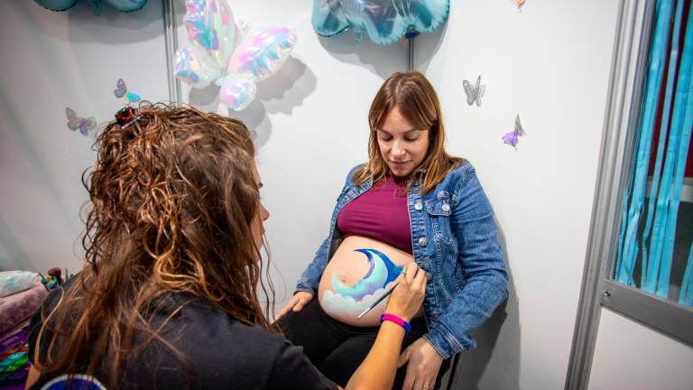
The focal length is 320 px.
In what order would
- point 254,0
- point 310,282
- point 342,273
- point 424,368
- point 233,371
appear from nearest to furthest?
point 233,371 → point 424,368 → point 342,273 → point 310,282 → point 254,0

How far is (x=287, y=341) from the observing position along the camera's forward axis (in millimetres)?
524

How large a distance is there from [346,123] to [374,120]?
550 millimetres

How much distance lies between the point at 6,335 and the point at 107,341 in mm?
1344

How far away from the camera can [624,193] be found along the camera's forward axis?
75cm

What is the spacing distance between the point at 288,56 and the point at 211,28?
12.8 inches

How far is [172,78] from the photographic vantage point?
4.95ft

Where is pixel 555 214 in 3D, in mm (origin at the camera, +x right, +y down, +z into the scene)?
(598, 55, 927)

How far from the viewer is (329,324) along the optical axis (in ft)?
3.53

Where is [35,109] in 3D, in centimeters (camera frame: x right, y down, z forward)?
(-137, -38, 143)

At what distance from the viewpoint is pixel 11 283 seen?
1328 mm

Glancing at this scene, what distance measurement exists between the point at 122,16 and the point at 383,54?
1.19m

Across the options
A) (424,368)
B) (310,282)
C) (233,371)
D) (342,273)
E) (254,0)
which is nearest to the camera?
(233,371)

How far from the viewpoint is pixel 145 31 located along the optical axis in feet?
4.79

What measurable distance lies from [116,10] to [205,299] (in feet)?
5.12

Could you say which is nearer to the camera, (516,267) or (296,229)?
(516,267)

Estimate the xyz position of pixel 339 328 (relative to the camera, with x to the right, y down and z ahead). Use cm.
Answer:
(-2, 43, 106)

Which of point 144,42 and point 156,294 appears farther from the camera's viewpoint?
point 144,42

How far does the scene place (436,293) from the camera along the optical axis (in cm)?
103

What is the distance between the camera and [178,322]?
46cm

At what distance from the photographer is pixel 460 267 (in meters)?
1.06

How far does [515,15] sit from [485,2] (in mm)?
171
